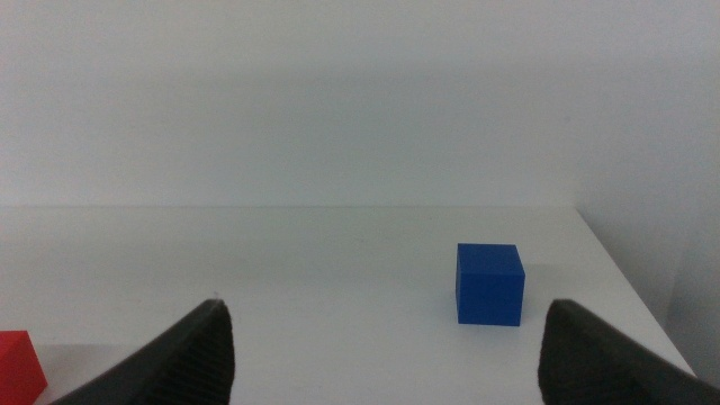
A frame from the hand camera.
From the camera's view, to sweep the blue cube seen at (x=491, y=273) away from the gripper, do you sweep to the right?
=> yes
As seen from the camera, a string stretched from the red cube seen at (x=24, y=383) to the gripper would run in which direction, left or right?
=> right
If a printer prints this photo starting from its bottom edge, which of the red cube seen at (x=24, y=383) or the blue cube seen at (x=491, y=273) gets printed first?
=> the red cube
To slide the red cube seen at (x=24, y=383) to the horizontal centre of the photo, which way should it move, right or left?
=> right
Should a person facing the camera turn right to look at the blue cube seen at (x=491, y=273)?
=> no
